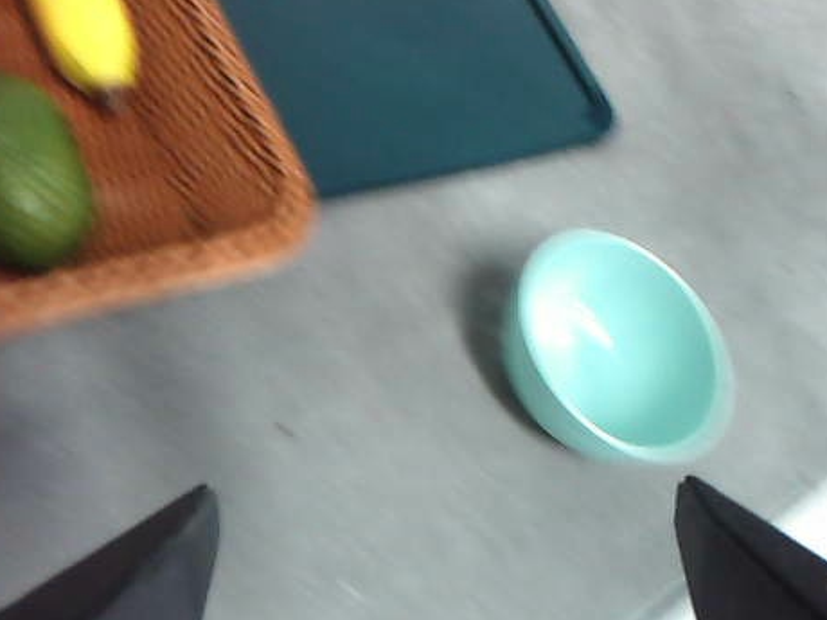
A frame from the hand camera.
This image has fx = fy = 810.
Is it a move to the right to line the TCP up with the avocado? Format: JSON

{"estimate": false}

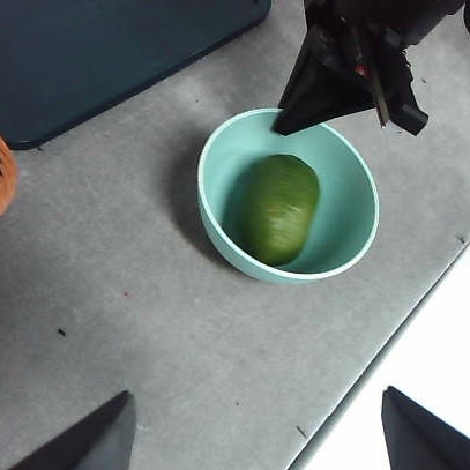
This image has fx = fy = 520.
Is it a move to the right to line the TCP up with the avocado? Format: JSON

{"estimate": true}

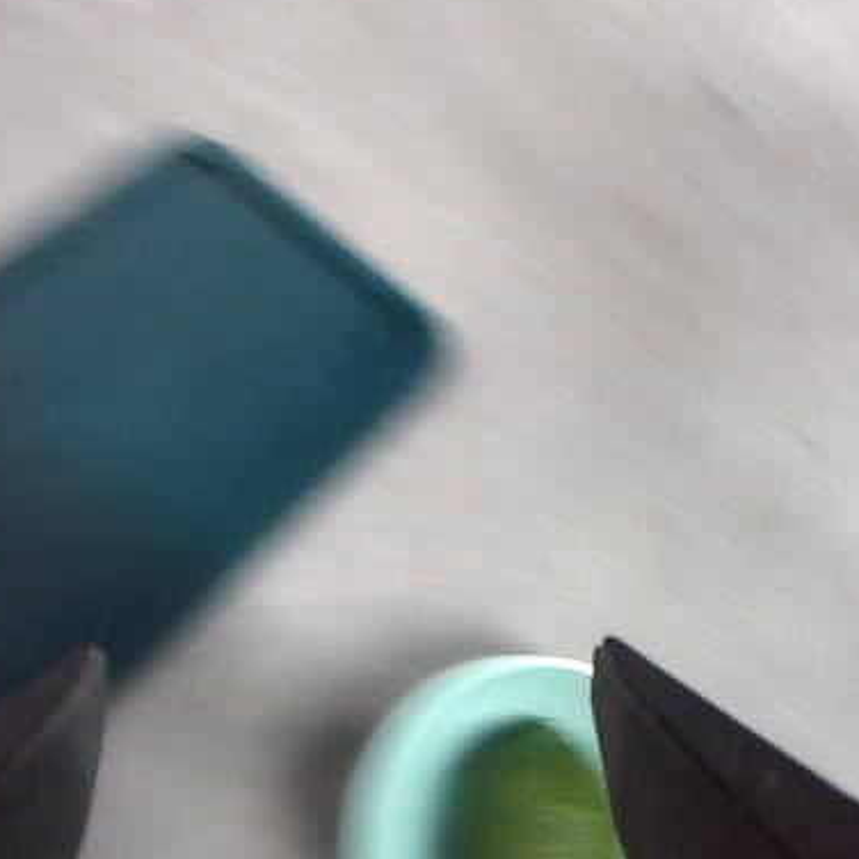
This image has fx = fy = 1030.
Is it a move to the right to line the TCP up with the bowl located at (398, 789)? Format: JSON

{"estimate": true}

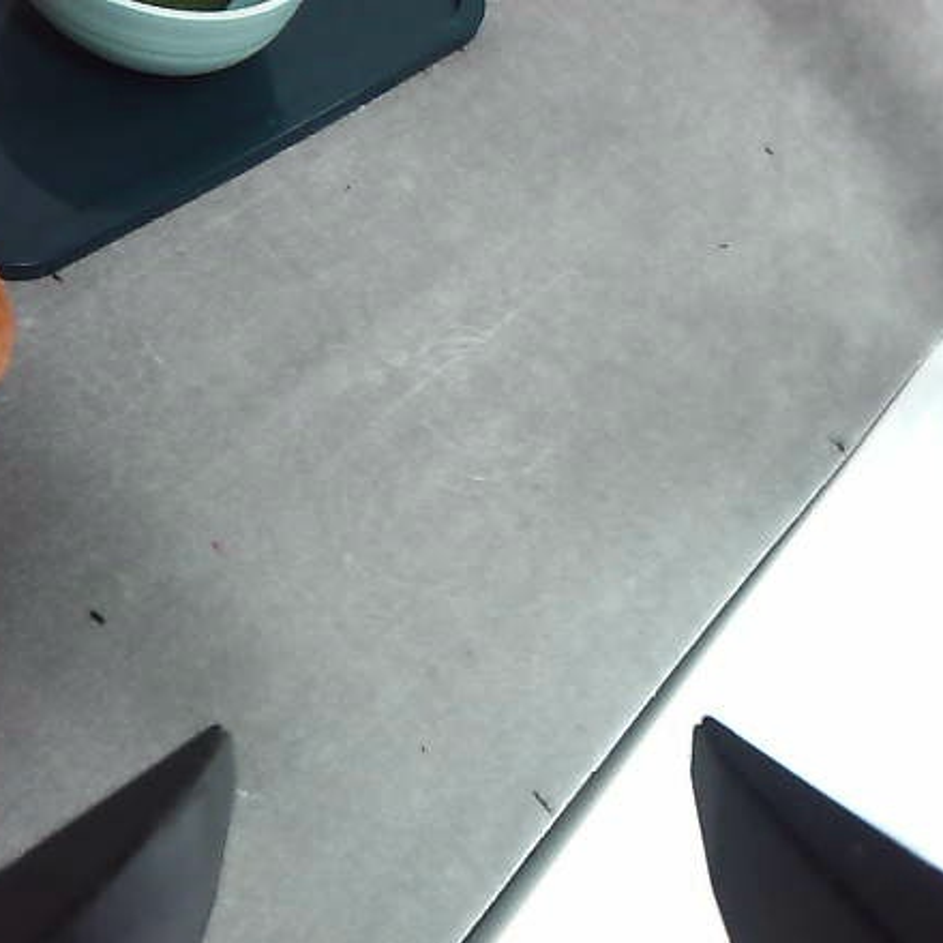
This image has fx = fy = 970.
Is it a move to the right to line the TCP up with the bowl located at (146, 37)? Format: JSON

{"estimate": false}

